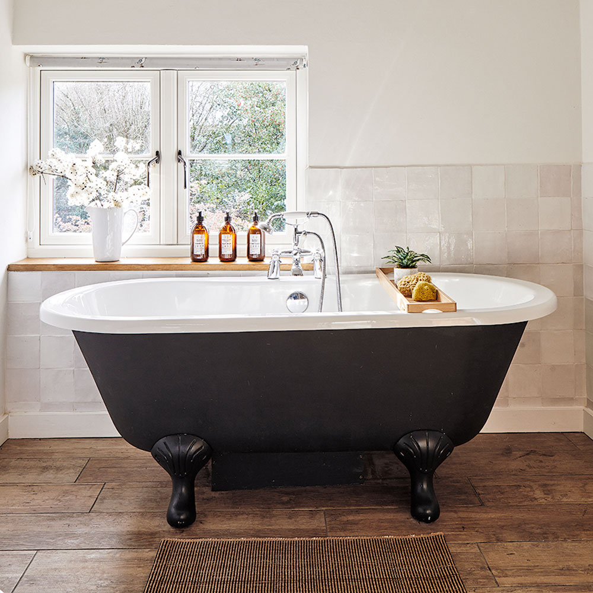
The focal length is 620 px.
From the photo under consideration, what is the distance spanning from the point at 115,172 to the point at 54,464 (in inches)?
53.3

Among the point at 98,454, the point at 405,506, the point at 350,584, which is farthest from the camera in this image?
the point at 98,454

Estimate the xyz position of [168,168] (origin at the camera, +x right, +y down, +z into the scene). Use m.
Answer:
(-0.64, -0.64, 3.09)

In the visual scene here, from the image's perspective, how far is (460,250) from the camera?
2842 millimetres

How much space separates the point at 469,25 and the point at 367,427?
1.89m

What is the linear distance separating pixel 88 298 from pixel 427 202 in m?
1.54

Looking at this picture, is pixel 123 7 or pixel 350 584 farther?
pixel 123 7

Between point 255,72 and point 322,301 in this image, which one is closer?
point 322,301

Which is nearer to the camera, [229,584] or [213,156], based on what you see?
[229,584]

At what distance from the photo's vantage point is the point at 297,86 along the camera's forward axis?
3.07 meters

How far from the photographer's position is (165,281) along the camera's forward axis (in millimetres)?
2615

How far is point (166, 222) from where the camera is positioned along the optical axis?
10.2ft

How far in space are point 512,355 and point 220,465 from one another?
110cm

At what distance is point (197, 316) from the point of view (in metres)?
1.83

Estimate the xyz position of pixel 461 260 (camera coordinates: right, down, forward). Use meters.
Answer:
(0.76, -0.17, 2.84)

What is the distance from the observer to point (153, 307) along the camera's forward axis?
2588mm

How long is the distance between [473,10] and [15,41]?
6.76ft

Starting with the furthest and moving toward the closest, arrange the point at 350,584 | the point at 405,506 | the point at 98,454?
1. the point at 98,454
2. the point at 405,506
3. the point at 350,584

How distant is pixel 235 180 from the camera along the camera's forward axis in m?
3.13

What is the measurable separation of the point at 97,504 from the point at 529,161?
2.32 meters

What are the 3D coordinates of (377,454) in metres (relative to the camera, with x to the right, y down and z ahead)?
(0.34, 0.66, 2.56)

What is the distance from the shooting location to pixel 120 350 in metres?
1.89

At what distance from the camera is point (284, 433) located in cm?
199
